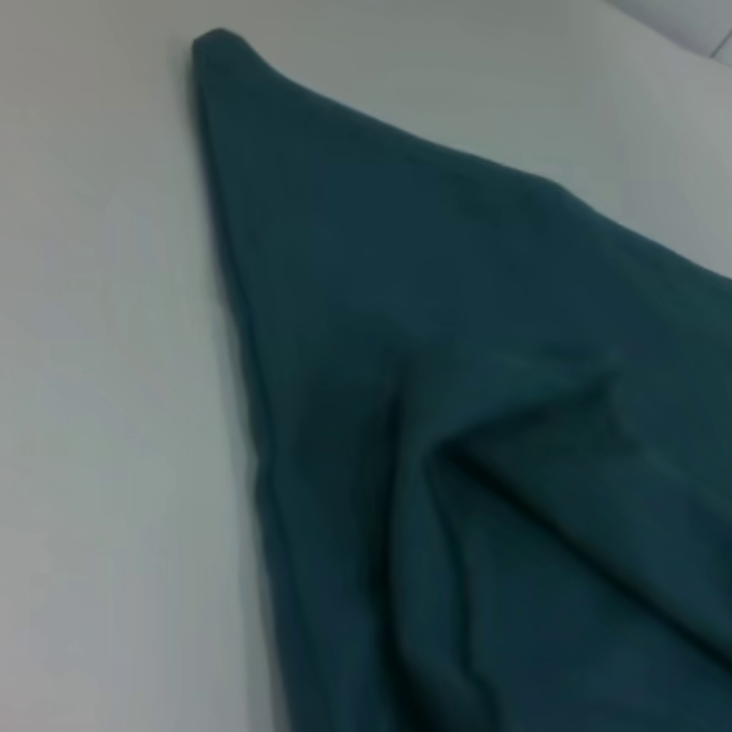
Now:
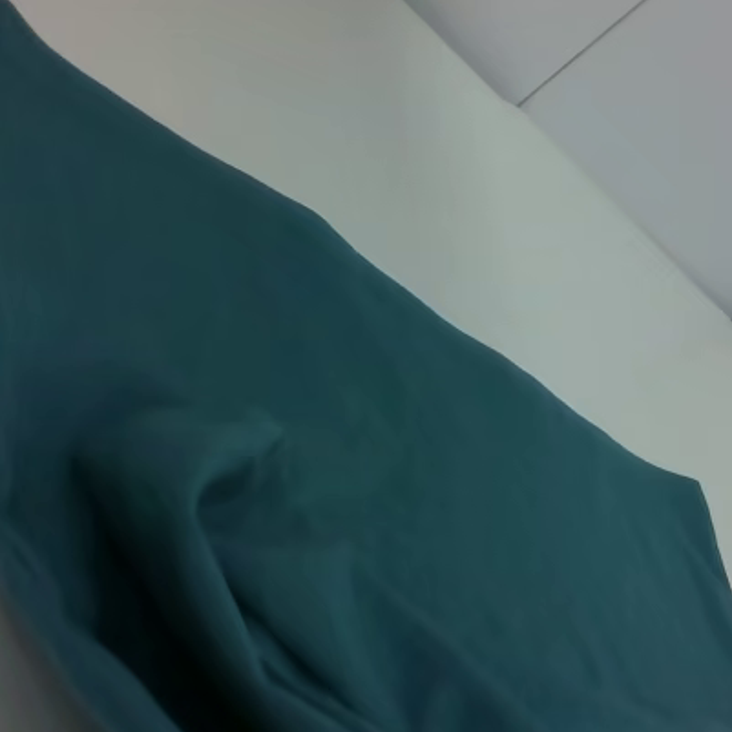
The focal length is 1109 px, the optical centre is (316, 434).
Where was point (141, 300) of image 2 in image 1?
[411, 278]
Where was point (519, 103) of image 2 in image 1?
[711, 54]
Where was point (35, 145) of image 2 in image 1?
[288, 156]
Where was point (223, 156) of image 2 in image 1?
[449, 144]
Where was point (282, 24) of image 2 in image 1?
[470, 21]
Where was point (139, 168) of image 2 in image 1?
[380, 163]
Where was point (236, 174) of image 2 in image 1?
[466, 156]
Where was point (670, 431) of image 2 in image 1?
out of view
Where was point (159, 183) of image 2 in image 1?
[401, 174]
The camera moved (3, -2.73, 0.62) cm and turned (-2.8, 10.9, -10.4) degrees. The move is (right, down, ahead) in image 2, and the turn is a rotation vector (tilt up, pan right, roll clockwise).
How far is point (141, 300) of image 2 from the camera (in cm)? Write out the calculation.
In image 1: (411, 278)
Lens distortion: small
With the camera's turn undone = (411, 278) rotated by (2.8, -10.9, 10.4) degrees = (232, 223)
Disparity in x = 232 - 141 = 91 px
Pixels from centre = 232 - 316 = -84 px
Depth = (focal length * move right - pixels from centre * move ahead) / disparity = (1109 * 3 - (-84) * 0.62) / 91 = (3327 - (-52.08)) / 91 = 3379.08 / 91 = 37.1 cm
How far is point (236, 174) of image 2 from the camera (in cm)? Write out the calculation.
In image 1: (466, 156)
Lens distortion: small
With the camera's turn undone = (466, 156) rotated by (2.8, -10.9, 10.4) degrees = (308, 114)
Disparity in x = 308 - 236 = 72 px
Pixels from centre = 308 - 316 = -8 px
Depth = (focal length * move right - pixels from centre * move ahead) / disparity = (1109 * 3 - (-8) * 0.62) / 72 = (3327 - (-4.96)) / 72 = 3331.96 / 72 = 46.3 cm
